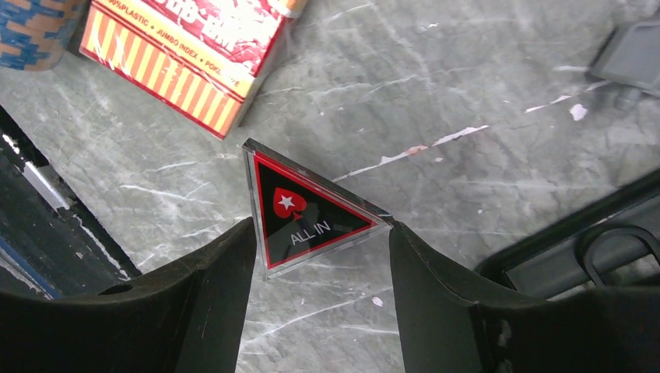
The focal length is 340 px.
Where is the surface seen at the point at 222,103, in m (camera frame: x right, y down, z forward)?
(-0.046, -0.033, 0.137)

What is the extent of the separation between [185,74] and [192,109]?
0.01 meters

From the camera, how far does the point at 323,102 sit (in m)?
0.15

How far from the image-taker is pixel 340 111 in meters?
0.15

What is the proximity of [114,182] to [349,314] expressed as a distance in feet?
0.52

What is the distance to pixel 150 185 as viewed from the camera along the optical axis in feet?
0.60

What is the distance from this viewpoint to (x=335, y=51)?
14.3 centimetres

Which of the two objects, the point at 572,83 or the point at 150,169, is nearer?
the point at 572,83

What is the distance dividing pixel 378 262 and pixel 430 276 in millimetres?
109

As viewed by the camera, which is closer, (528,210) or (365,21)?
(365,21)

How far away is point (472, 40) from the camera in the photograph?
0.445 ft

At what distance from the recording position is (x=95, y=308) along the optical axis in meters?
0.05

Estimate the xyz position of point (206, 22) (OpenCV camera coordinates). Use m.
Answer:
(-0.048, -0.060, 0.124)

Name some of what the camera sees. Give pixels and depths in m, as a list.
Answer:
- red triangle [307, 214]: 0.141 m

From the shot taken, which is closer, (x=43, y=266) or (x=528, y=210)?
(x=528, y=210)

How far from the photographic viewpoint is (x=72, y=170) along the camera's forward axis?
0.18 m

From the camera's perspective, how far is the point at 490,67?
140 millimetres

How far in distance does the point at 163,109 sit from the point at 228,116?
0.05 metres
